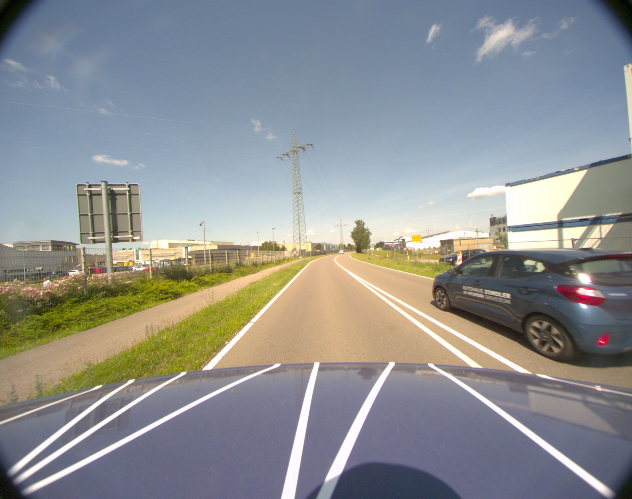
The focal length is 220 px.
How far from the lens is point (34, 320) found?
17.1 ft

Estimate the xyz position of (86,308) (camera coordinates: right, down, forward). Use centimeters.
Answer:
(-627, 154, 604)

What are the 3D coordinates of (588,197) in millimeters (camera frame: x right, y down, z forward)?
(13410, -2682, 10984)

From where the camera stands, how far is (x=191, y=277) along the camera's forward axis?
1164cm

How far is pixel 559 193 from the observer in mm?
11850

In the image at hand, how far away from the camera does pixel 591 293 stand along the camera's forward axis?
2.82 meters

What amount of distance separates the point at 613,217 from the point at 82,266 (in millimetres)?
20997

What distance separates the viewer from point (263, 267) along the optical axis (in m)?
24.1

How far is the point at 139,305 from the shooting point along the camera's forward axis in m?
7.53

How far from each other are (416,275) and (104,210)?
1490 centimetres

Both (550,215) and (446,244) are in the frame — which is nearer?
(550,215)

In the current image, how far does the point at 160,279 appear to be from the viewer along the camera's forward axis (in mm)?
10253

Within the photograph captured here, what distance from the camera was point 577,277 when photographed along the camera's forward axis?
8.78 feet

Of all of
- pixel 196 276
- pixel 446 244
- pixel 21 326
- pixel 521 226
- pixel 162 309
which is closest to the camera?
pixel 21 326

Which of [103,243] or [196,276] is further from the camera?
[196,276]

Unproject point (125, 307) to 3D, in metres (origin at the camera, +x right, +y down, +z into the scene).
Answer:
(-5.82, 1.68, 6.73)

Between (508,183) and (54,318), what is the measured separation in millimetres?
20858

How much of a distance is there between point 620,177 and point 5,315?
21.7 metres

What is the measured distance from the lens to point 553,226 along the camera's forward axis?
12117mm

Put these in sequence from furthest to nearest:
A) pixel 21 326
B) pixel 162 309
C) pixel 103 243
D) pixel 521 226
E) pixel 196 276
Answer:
pixel 521 226
pixel 196 276
pixel 103 243
pixel 162 309
pixel 21 326

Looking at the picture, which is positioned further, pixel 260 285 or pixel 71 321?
pixel 260 285

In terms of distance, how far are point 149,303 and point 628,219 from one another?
20.3 metres

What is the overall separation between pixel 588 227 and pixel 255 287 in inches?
651
